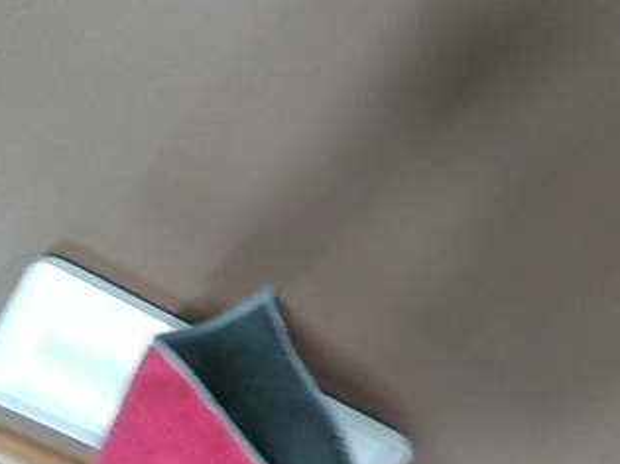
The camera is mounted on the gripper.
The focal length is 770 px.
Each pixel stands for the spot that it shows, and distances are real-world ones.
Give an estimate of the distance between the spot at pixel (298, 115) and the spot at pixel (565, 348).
Close to 202 millimetres.
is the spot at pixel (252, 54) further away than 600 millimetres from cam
Nope
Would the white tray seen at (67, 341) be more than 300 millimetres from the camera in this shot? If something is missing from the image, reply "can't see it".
Yep
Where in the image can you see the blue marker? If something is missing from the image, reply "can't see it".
can't see it
